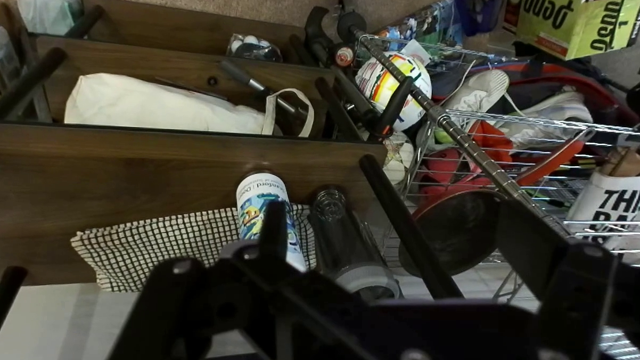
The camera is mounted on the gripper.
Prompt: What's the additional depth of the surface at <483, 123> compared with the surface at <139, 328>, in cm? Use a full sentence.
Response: The surface at <483, 123> is more remote from the camera than the surface at <139, 328> by 94.7 cm.

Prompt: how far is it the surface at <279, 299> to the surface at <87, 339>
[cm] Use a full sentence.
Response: A string stretched from the surface at <279, 299> to the surface at <87, 339> would measure 73.1 cm.

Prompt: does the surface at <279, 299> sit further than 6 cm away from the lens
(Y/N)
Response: Y

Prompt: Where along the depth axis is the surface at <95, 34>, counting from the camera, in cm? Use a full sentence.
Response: The surface at <95, 34> has a depth from the camera of 106.4 cm.

